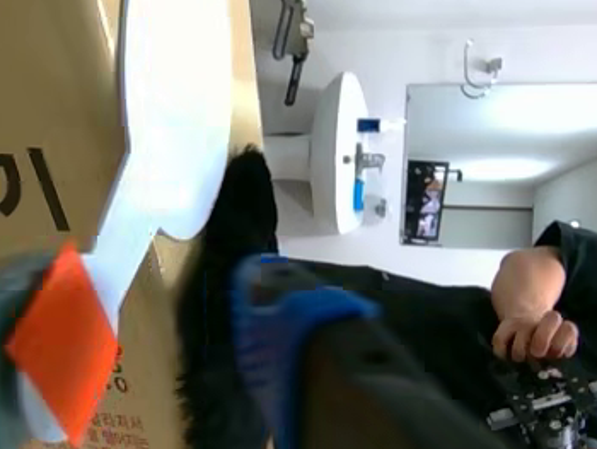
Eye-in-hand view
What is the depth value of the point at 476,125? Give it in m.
2.665 m.

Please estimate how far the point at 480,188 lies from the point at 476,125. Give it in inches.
10.6 in.

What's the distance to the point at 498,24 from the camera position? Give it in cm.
245.5 cm.

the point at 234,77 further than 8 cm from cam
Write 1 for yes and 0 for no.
1

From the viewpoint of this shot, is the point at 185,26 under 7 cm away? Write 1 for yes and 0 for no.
0

